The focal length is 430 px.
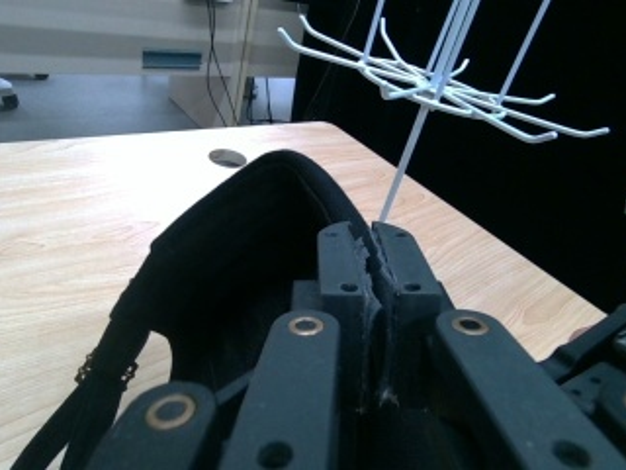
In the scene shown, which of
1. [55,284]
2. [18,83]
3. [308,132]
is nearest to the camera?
[55,284]

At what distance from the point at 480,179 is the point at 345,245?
121.2 centimetres

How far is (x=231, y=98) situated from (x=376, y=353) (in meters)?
1.75

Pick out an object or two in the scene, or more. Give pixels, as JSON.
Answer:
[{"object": "cap", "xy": [225, 243]}]

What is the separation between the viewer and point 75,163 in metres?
0.46

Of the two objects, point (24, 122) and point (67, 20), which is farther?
point (24, 122)

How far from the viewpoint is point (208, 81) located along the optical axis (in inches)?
63.11

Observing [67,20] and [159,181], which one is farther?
[67,20]

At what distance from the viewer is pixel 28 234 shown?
361mm

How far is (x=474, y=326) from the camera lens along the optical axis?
7.1 cm

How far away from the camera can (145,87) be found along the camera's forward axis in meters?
2.16

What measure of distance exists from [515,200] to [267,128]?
31.08 inches

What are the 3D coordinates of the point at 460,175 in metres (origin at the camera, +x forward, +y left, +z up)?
(1.242, -0.434, 0.175)

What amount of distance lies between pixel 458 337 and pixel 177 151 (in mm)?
522

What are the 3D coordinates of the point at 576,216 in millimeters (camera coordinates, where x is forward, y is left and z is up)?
(1047, -657, 47)

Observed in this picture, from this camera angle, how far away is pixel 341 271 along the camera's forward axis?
0.279ft

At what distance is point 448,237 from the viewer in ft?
1.73

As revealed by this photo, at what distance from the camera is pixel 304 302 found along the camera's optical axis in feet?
0.28
